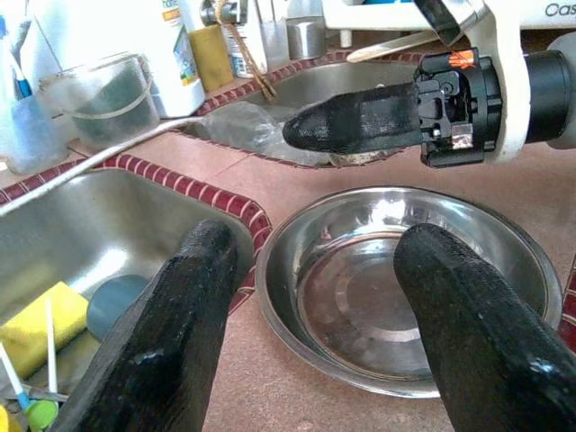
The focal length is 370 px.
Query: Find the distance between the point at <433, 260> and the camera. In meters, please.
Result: 0.086 m
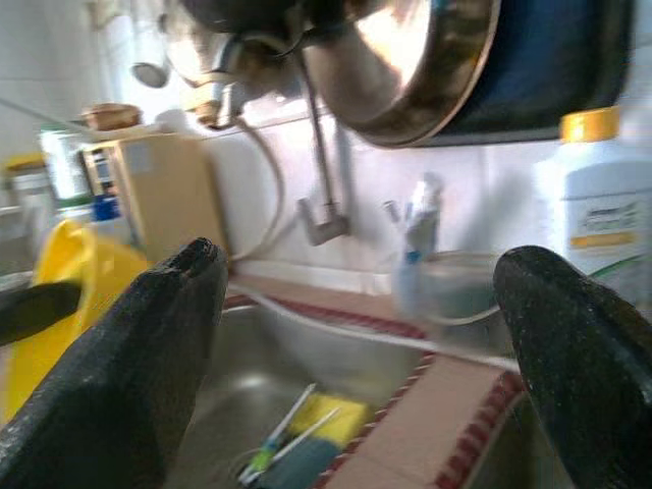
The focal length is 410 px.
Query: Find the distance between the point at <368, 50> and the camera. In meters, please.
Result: 0.432 m
